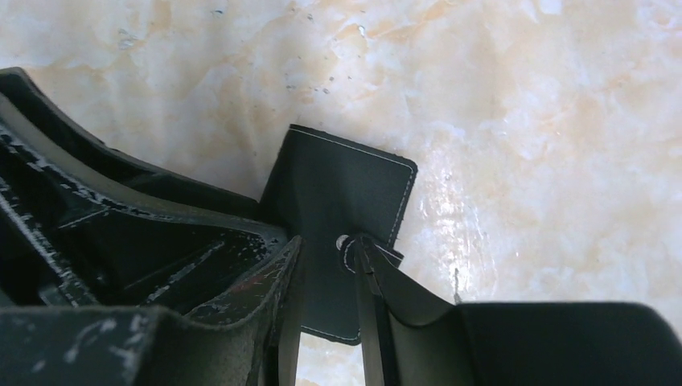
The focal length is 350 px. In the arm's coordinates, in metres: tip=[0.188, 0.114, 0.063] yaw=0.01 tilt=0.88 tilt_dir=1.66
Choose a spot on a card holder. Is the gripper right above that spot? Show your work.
Card holder: at (338, 185)
Going straight down, the gripper lands at: (339, 233)
Offset right in the image ≈ -0.001 m
Offset up in the image ≈ 0.026 m
Image right, in the arm's axes = (cos(yaw), sin(yaw)) = (cos(0.01), sin(0.01)) = (1.000, 0.010)
Image up, in the arm's axes = (-sin(yaw), cos(yaw)) = (-0.010, 1.000)
Move = offset right · image right + offset up · image up = -0.001 · (1.000, 0.010) + 0.026 · (-0.010, 1.000) = (-0.001, 0.026) m
Goal = tip + move = (0.188, 0.114) + (-0.001, 0.026) = (0.187, 0.140) m
Distance to move = √((-0.001)² + 0.026²) = 0.026 m
Lined up (within 0.02 m)? 0.026 ≥ 0.02, so no
